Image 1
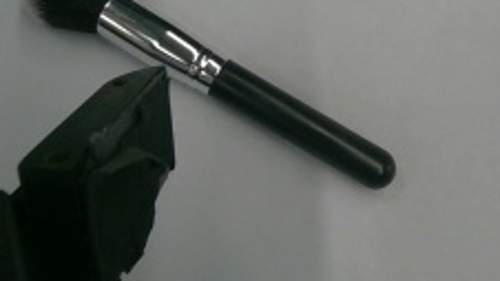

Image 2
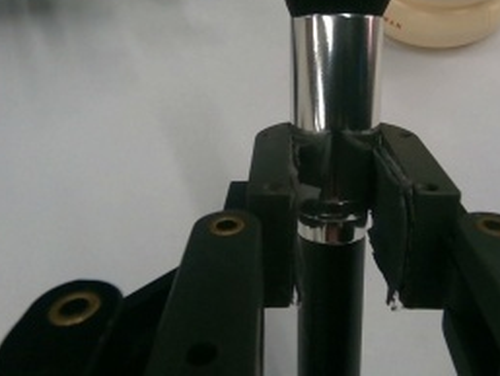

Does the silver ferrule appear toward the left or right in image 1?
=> Left
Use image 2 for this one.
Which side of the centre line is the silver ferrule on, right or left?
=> Right
